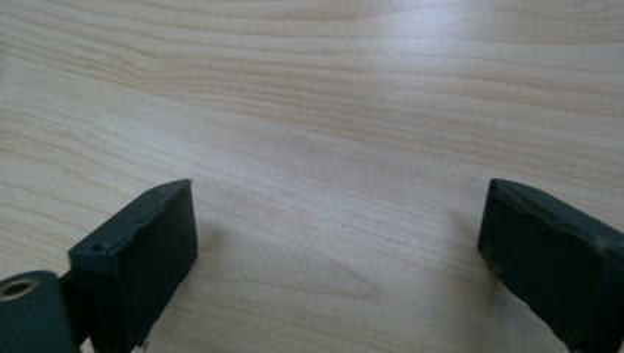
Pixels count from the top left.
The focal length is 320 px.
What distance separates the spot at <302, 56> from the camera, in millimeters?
Somewhere near 134 millimeters.

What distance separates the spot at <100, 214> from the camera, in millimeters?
Somewhere near 107 millimeters.

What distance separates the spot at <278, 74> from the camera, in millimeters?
Somewhere near 130 millimeters.

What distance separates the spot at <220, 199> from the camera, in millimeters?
Somewhere near 109 millimeters.

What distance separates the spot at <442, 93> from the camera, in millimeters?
Somewhere near 125 millimeters.

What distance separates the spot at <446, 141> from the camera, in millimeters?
Somewhere near 116 millimeters.

